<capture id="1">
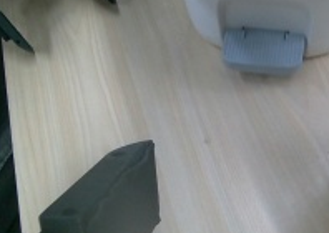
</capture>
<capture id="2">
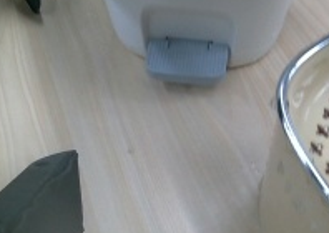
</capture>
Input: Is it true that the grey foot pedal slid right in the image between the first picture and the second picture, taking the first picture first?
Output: No.
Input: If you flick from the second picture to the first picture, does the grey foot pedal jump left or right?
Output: Right.
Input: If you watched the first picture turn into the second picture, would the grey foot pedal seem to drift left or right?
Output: Left.
